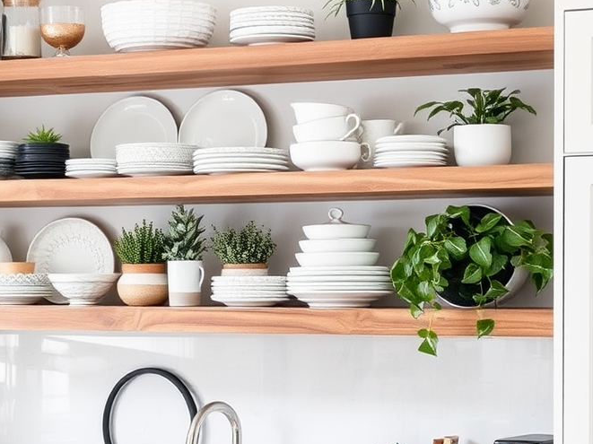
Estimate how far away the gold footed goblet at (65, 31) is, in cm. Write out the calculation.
Endpoints: (61, 5), (61, 56)
Real size ~ 14.1 cm
Apparent size = 56 - 5 = 51 px
Focal length ~ 1560 px
Distance from the camera = focal length * real size / apparent size = 1560 * 14.1 / 51 = 431.3 cm
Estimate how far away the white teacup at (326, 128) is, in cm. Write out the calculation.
Endpoints: (293, 136), (359, 125)
Real size ~ 16.8 cm
Apparent size = sqrt((359 - 293)**2 + (136 - 125)**2) = 67 px
Distance from the camera = focal length * real size / apparent size = 1560 * 16.8 / 67 = 391.2 cm
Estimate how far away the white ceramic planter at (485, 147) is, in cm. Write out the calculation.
Endpoints: (453, 145), (512, 145)
Real size ~ 14.3 cm
Apparent size = 512 - 453 = 59 px
Distance from the camera = focal length * real size / apparent size = 1560 * 14.3 / 59 = 378.1 cm
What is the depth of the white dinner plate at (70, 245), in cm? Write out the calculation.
Endpoints: (26, 256), (114, 256)
Real size ~ 25.8 cm
Apparent size = 114 - 26 = 88 px
Distance from the camera = focal length * real size / apparent size = 1560 * 25.8 / 88 = 457.4 cm
